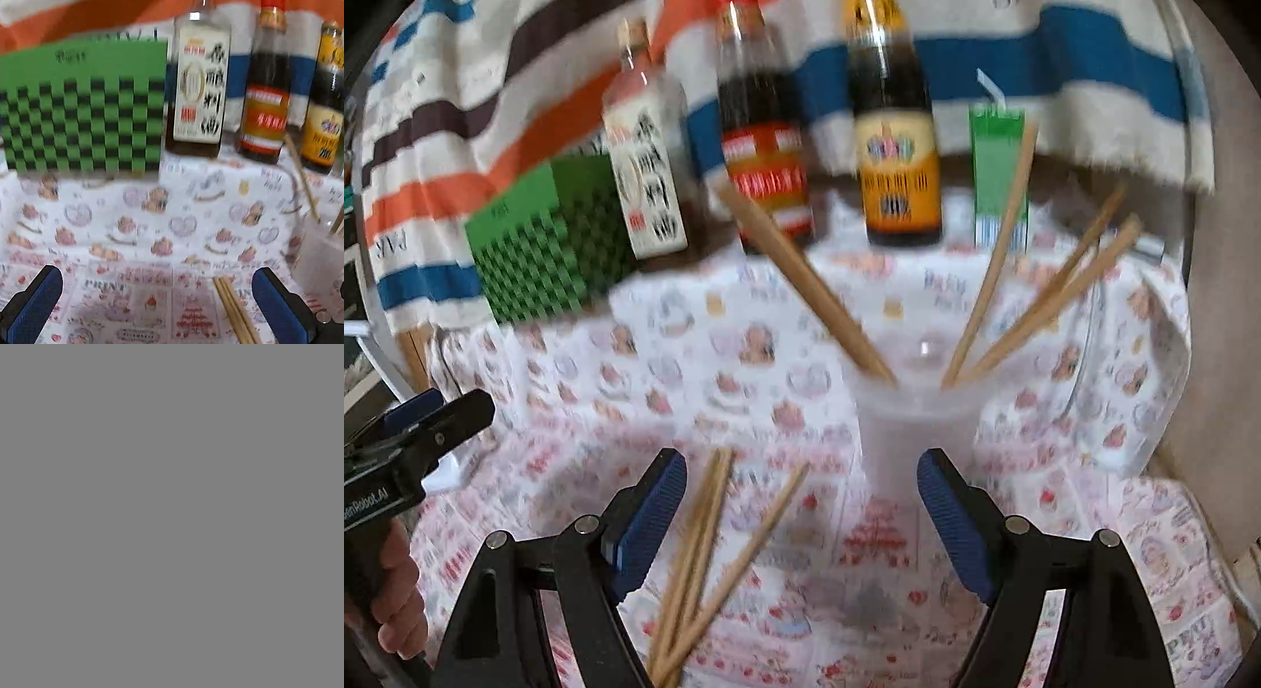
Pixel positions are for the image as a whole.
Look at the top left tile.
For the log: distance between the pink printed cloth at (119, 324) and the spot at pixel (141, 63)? Close to 10.2 inches.
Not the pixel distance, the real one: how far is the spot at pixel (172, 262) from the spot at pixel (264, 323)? ~6.1 inches
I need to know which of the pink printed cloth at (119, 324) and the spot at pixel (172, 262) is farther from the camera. I'd go with the spot at pixel (172, 262).
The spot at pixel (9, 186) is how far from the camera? Close to 9.1 inches.
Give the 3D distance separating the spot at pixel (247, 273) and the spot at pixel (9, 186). Somewhere around 13.6 inches.
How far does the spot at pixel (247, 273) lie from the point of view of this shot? Somewhere near 11.4 inches.
